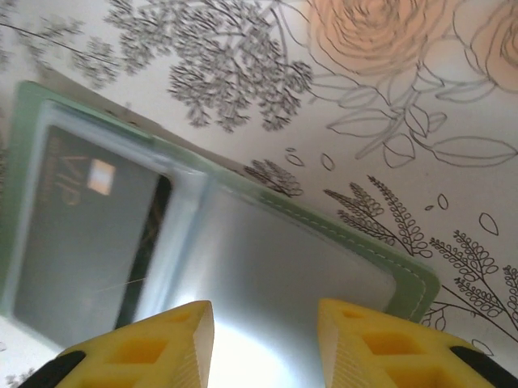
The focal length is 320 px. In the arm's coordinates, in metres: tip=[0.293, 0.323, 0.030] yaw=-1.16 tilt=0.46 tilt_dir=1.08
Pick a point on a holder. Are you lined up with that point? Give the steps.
Holder: pixel (413, 284)
Going straight down, the gripper lands at: (277, 295)
Offset right in the image ≈ 0.043 m
Offset up in the image ≈ 0.008 m
Image right, in the arm's axes = (cos(yaw), sin(yaw)) = (cos(-1.16), sin(-1.16)) = (0.399, -0.917)
Image up, in the arm's axes = (-sin(yaw), cos(yaw)) = (0.917, 0.399)
Move = offset right × image right + offset up × image up = 0.043 × (0.399, -0.917) + 0.008 × (0.917, 0.399) = (0.024, -0.036) m
Goal = tip + move = (0.293, 0.323) + (0.024, -0.036) = (0.317, 0.287) m
Length of the move = √(0.024² + (-0.036)²) = 0.043 m
Lined up (within 0.02 m)? 0.043 ≥ 0.02, so no
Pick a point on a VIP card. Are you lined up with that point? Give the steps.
VIP card: pixel (81, 234)
Going straight down, the gripper lands at: (277, 295)
Offset right in the image ≈ -0.072 m
Offset up in the image ≈ 0.020 m
Image right, in the arm's axes = (cos(yaw), sin(yaw)) = (cos(-1.16), sin(-1.16)) = (0.399, -0.917)
Image up, in the arm's axes = (-sin(yaw), cos(yaw)) = (0.917, 0.399)
Move = offset right × image right + offset up × image up = -0.072 × (0.399, -0.917) + 0.020 × (0.917, 0.399) = (-0.010, 0.074) m
Goal = tip + move = (0.293, 0.323) + (-0.010, 0.074) = (0.283, 0.397) m
Length of the move = √((-0.010)² + 0.074²) = 0.075 m
Lined up (within 0.02 m)? 0.075 ≥ 0.02, so no
